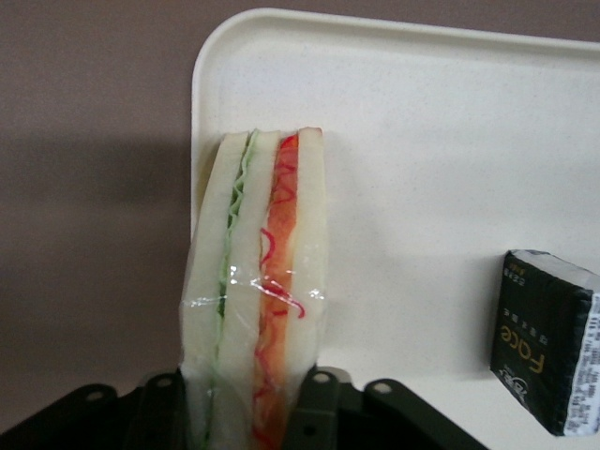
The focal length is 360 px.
Between the bench at (95, 187) and the sandwich at (258, 281), the one that comes first in depth is the sandwich.
The camera sees the tray at (450, 140) at a depth of 18.4cm.
Depth comparison of the point at (37, 358) and the point at (209, 297): the farther is the point at (37, 358).
Comparing the point at (457, 286) and the point at (248, 82), the more distant object is the point at (457, 286).
Taking depth into account, the sandwich at (258, 281) and the bench at (95, 187) are 11.6cm apart.
